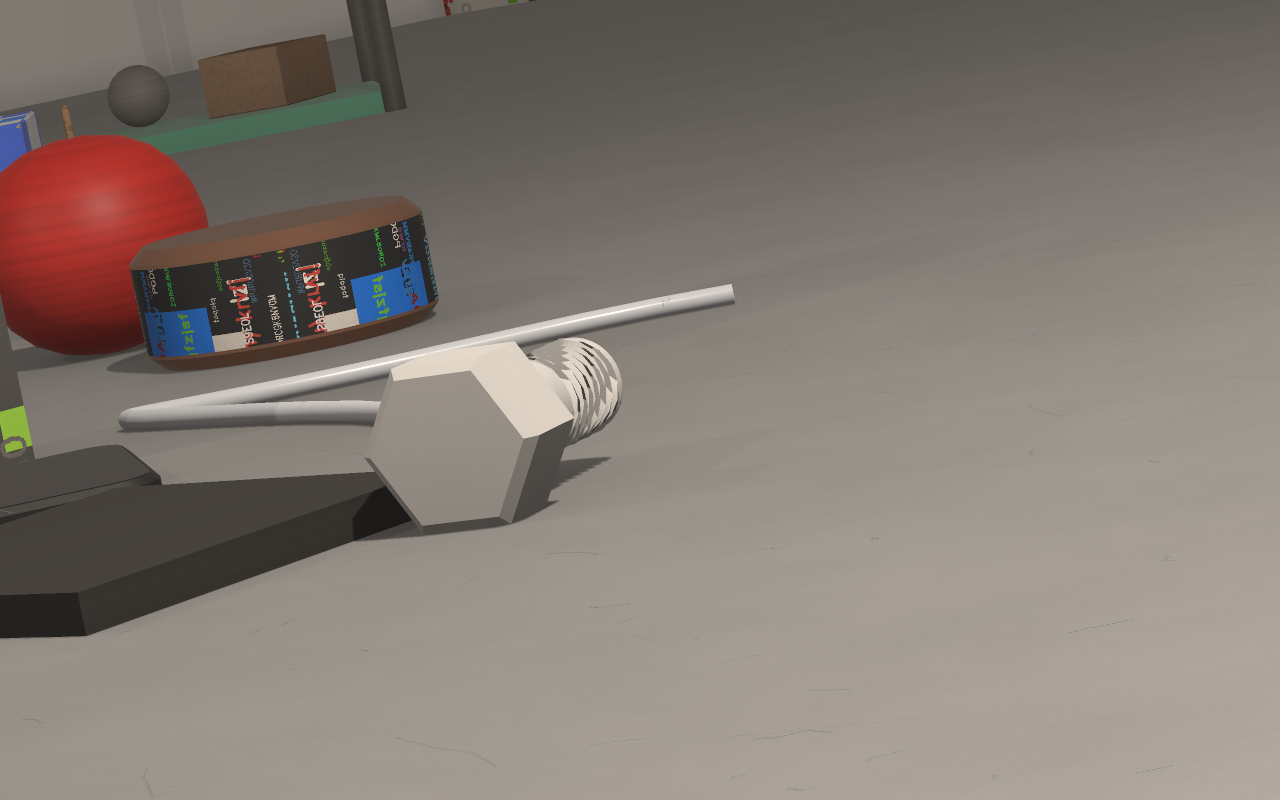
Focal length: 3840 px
Input: Depth reading at the tile at (173, 545) in cm?
Output: 69.7
Input: Depth reading at the can at (284, 283) in cm?
Output: 106.2
Input: Depth reading at the bolt at (487, 428) in cm?
Output: 69.4
Input: Depth reading at pixel (543, 384) in cm?
Output: 70.7
Input: Depth reading at pixel (721, 198) in cm?
Output: 132.5
Input: Depth reading at pixel (583, 340) in cm?
Output: 75.1
